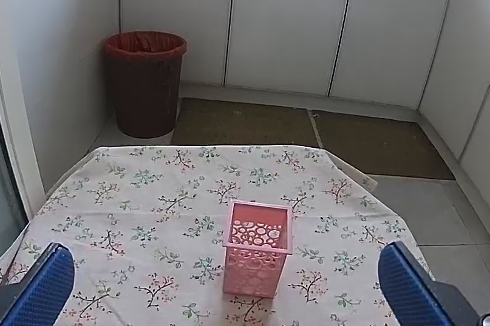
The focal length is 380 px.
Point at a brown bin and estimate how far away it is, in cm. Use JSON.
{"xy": [142, 59], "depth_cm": 104.8}
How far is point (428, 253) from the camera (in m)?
0.869
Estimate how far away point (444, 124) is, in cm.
120.8
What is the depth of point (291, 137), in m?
1.299
